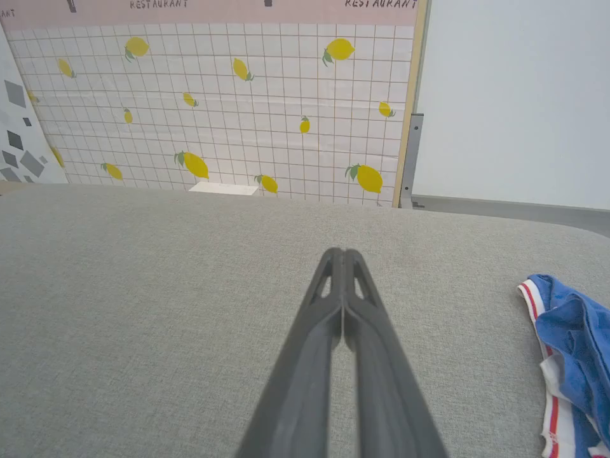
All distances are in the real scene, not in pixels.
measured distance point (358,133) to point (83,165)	0.961 m
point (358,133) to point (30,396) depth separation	0.607 m
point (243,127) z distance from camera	0.914 m
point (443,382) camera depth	0.229 m
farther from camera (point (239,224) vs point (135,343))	point (239,224)
